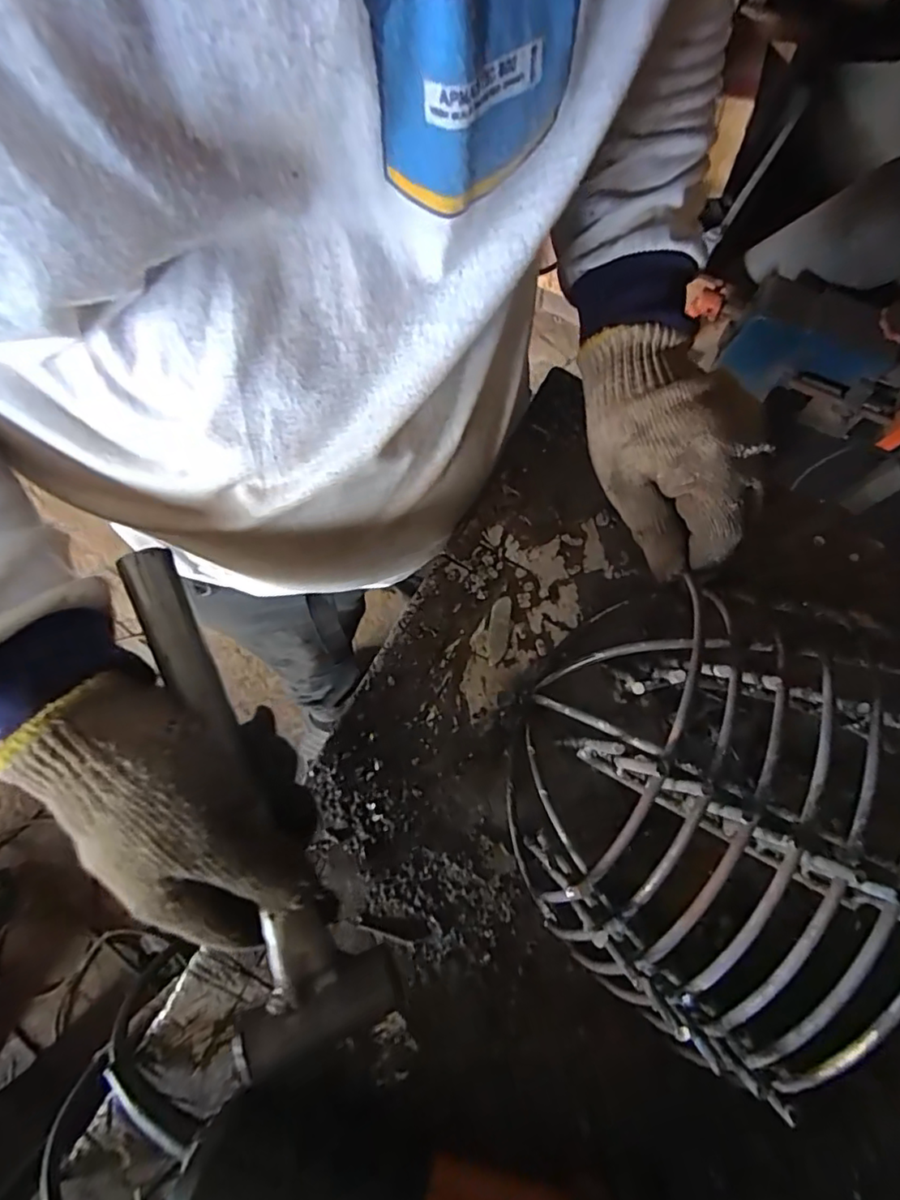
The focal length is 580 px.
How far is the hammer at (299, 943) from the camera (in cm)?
26.7
